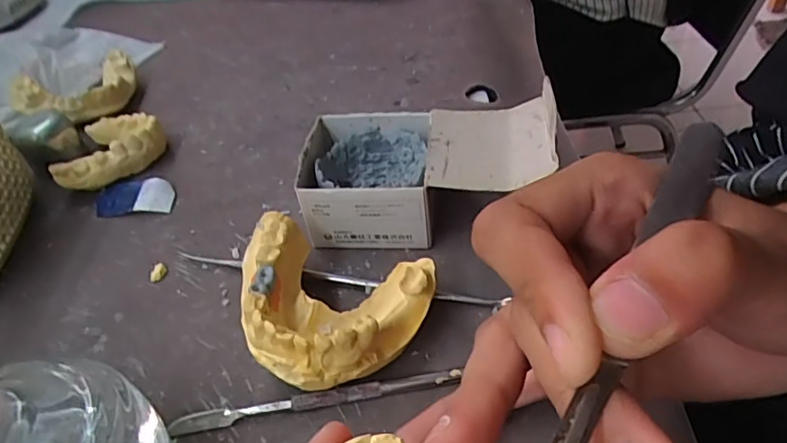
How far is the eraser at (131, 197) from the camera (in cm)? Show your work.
Edge pixels: (96, 199), (176, 194)
Physical span ≈ 4.1 cm
Span in the image = √((176 − 96)² + (199 − 194)²) = 80 px
Focal length ≈ 540 px
Distance = focal length × physical span / span in the image = 540 × 4.1 / 80 = 27.7 cm
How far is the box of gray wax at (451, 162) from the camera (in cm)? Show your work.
Edge pixels: (296, 197), (557, 152)
Physical span ≈ 11.8 cm
Span in the image = √((557 − 296)² + (197 − 152)²) = 265 px
Distance = focal length × physical span / span in the image = 540 × 11.8 / 265 = 24.0 cm
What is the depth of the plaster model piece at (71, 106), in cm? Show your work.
Edge pixels: (10, 106), (136, 73)
Physical span ≈ 8.1 cm
Span in the image = √((136 − 10)² + (106 − 73)²) = 130 px
Distance = focal length × physical span / span in the image = 540 × 8.1 / 130 = 33.6 cm
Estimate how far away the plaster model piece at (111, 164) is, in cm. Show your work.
Edge pixels: (49, 173), (162, 127)
Physical span ≈ 6.7 cm
Span in the image = √((162 − 49)² + (173 − 127)²) = 122 px
Distance = focal length × physical span / span in the image = 540 × 6.7 / 122 = 29.7 cm
